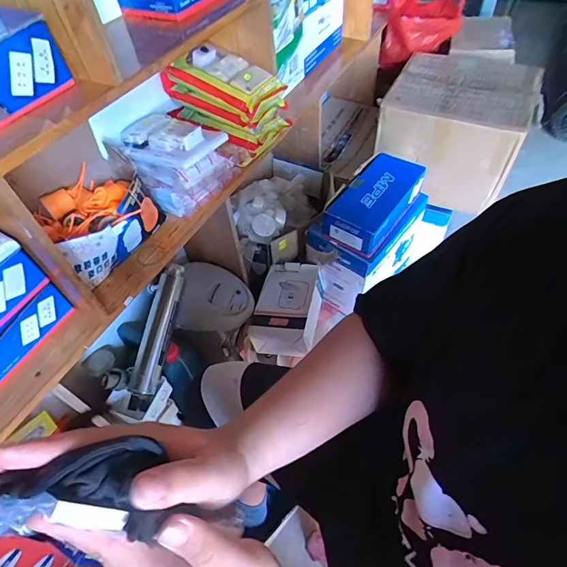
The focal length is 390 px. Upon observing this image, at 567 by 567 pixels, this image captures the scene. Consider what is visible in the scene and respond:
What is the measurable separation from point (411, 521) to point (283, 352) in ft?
2.166

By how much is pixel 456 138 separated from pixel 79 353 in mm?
1129

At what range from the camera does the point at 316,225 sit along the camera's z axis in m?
1.008

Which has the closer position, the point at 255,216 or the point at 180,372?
the point at 180,372

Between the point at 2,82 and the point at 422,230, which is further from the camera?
the point at 422,230

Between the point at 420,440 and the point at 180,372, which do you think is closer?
the point at 420,440

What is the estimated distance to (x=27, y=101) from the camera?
49.0cm

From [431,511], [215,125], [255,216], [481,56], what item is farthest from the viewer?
[481,56]

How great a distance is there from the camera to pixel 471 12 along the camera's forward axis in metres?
1.523

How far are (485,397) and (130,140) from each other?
0.751 meters

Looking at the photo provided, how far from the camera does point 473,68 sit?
126.5 centimetres

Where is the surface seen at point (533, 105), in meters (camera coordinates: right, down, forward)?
(0.720, -0.512, 1.118)

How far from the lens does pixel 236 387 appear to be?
613 mm

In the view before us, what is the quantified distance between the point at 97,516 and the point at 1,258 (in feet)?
1.421

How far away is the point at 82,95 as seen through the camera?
547 mm

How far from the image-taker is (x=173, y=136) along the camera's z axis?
73.6 centimetres

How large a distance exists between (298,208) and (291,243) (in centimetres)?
17.2

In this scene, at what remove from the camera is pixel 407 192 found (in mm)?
1026

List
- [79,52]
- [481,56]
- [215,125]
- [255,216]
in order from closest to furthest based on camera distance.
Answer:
1. [79,52]
2. [215,125]
3. [255,216]
4. [481,56]

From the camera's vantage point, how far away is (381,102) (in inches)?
45.40

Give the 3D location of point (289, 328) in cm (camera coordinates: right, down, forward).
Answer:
(1.4, 11.2, 95.7)

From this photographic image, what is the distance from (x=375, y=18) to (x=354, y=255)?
3.528ft

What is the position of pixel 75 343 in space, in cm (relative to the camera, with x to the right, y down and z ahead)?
(-34.5, 9.9, 64.2)
